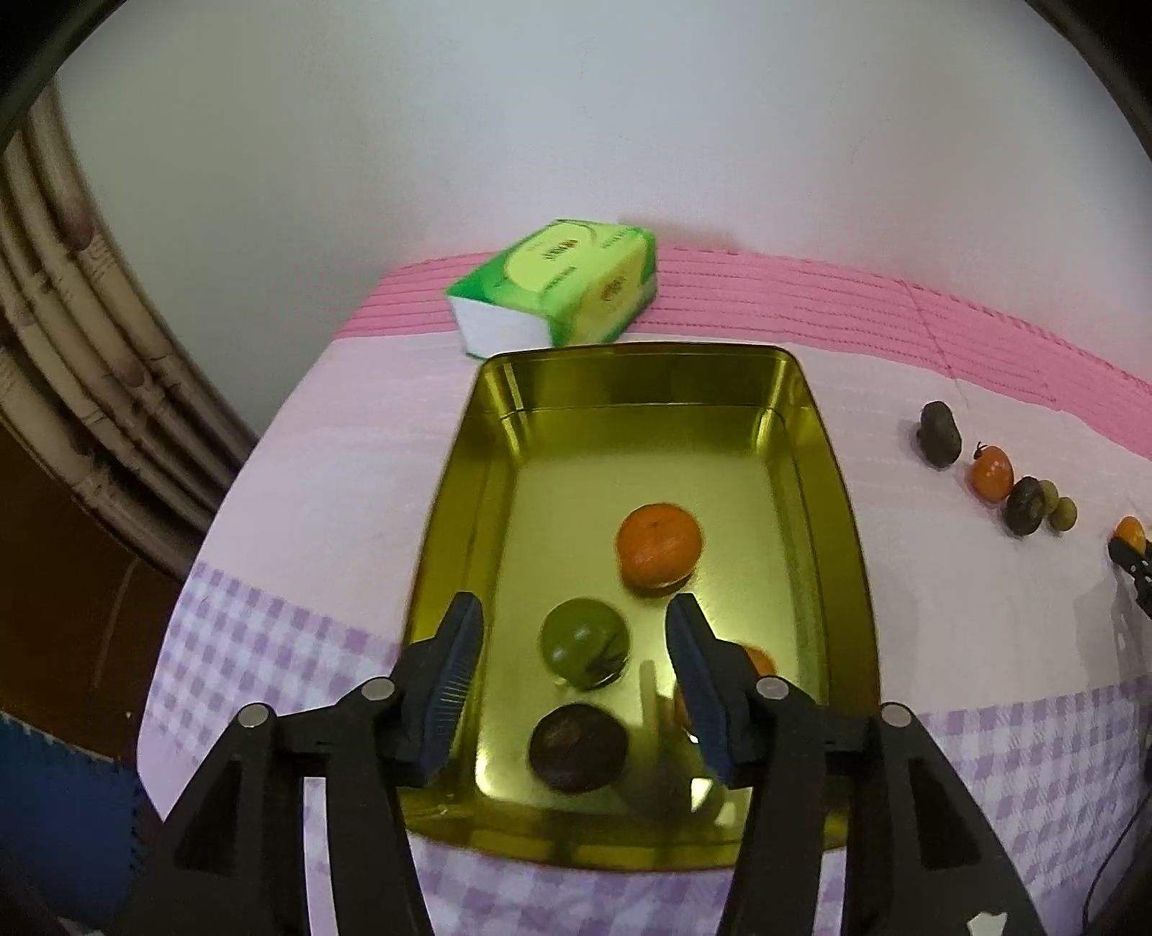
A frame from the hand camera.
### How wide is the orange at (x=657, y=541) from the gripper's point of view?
~37 mm.

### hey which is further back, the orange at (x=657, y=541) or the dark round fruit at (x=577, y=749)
The orange.

